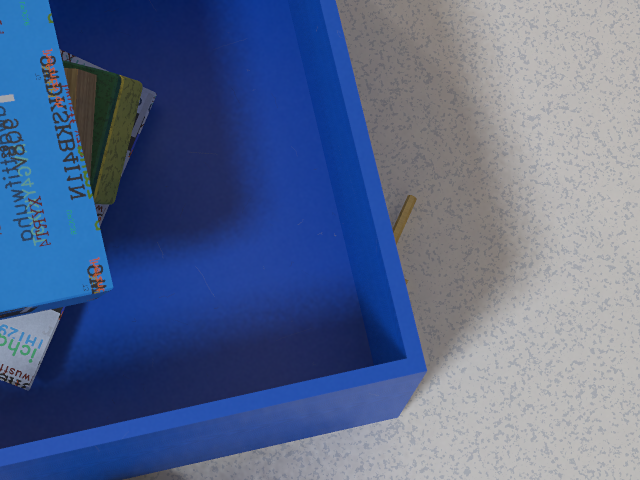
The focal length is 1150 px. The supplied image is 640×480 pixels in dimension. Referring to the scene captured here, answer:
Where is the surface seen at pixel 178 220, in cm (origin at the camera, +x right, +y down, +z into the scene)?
(-7.6, -1.0, 61.7)

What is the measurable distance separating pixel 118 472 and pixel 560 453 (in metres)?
0.224

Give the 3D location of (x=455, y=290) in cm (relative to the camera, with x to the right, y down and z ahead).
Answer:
(7.2, 2.7, 61.0)

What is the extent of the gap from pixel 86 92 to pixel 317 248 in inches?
6.33

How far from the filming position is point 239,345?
1.968 ft

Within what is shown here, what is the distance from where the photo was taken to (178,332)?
601 millimetres

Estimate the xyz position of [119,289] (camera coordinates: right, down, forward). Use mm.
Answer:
(-106, 26, 607)

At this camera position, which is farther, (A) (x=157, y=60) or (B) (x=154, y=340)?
(A) (x=157, y=60)

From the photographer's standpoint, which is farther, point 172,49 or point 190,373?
point 172,49

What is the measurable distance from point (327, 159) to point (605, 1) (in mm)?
189

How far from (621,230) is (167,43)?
0.888ft

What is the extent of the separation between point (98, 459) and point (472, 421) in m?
0.209

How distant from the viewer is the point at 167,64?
640mm

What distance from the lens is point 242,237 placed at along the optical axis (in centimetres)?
61.4

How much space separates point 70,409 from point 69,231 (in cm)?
16.0

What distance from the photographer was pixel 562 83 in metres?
0.640

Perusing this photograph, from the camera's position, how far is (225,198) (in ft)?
2.034

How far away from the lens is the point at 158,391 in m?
0.594

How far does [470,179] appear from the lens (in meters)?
0.626

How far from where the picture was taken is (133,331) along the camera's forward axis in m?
0.602
